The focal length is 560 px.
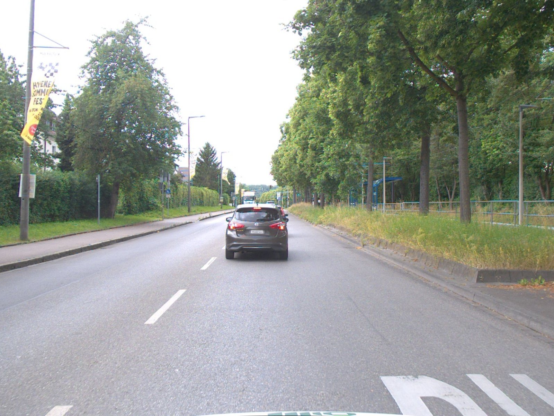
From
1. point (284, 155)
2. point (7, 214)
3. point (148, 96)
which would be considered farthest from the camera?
point (284, 155)

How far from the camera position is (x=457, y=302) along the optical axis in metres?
9.12

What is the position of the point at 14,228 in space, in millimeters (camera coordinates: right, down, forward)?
(-11844, 892, 25318)

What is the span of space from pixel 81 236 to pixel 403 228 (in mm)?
15300

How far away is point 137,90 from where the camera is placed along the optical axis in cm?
3458

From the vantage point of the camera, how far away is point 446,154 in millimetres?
60187

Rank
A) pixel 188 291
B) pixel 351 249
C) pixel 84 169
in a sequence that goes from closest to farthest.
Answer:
pixel 188 291, pixel 351 249, pixel 84 169

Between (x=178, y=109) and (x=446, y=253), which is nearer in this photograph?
(x=446, y=253)

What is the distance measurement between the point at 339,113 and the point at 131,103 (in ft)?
57.7

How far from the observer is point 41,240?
22.1 m

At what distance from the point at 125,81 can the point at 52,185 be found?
10.0 meters

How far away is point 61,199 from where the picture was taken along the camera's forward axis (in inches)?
1316

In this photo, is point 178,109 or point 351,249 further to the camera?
point 178,109

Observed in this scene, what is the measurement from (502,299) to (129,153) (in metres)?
32.2

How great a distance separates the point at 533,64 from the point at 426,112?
9.34 meters

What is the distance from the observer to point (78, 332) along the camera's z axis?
276 inches

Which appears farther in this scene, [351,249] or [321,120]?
[321,120]

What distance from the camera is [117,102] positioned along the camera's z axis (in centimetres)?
3523

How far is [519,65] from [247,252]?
27.1ft

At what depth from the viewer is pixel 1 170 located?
80.9 ft

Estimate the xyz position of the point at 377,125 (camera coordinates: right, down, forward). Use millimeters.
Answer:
(4094, -3210, 22715)

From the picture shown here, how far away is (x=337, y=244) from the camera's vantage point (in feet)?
73.7

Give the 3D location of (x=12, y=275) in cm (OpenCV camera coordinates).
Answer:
(-622, 150, 1321)
